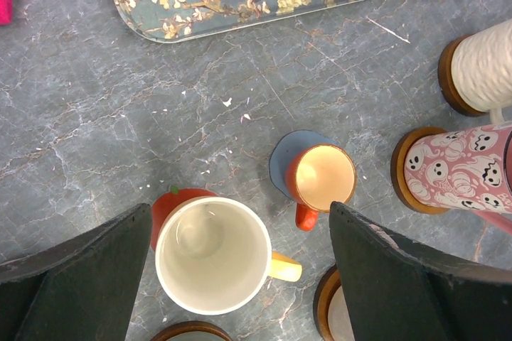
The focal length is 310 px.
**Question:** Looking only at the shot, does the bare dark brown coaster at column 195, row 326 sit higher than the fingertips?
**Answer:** No.

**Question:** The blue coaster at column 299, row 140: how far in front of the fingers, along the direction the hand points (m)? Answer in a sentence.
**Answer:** For the fingertips to be even with the blue coaster at column 299, row 140, the arm must advance 0.164m.

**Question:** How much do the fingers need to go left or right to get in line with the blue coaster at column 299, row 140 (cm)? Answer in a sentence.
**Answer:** I need to move sideways to line up with the blue coaster at column 299, row 140, and the move is 6.6cm to the right.

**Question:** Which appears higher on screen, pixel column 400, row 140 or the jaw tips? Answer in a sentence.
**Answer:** In the camera image, pixel column 400, row 140 appears higher than the jaw tips.

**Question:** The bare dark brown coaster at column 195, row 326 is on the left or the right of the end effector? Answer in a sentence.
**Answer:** Aligning the TCP with the bare dark brown coaster at column 195, row 326 requires a shift to the left.

